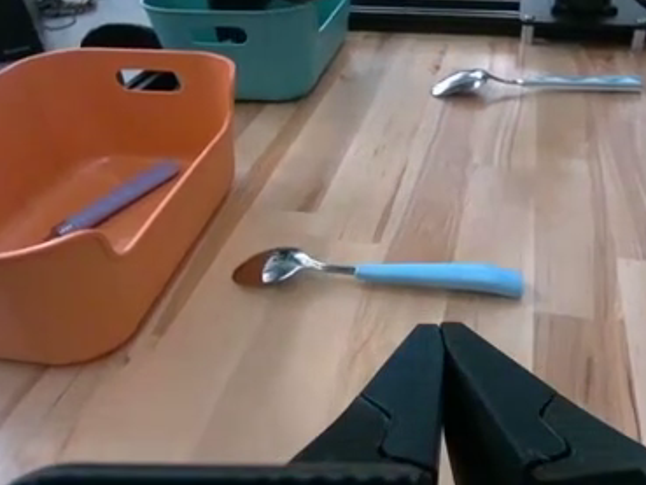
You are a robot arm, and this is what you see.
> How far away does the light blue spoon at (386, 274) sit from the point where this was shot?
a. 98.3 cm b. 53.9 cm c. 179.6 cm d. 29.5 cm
d. 29.5 cm
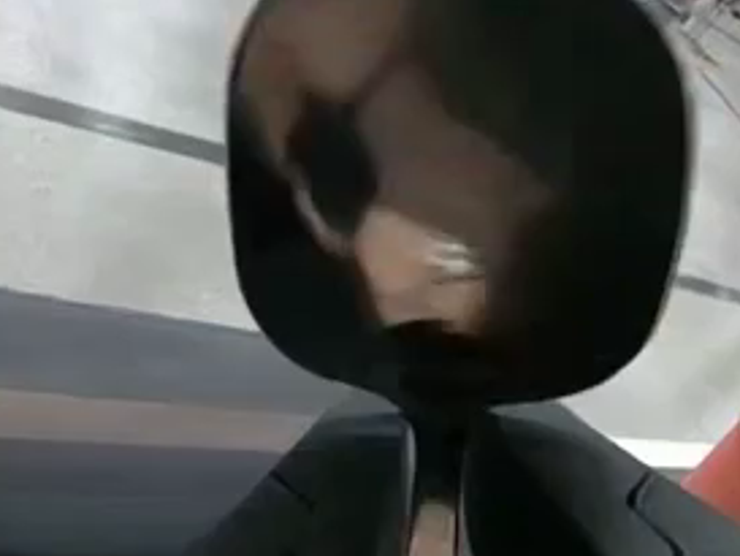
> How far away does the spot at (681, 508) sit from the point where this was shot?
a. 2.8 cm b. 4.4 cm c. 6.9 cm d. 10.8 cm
c. 6.9 cm
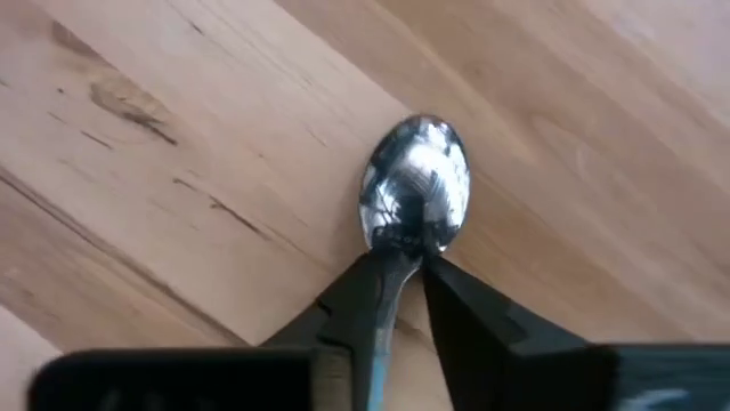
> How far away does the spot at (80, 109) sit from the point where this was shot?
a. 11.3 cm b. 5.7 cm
a. 11.3 cm
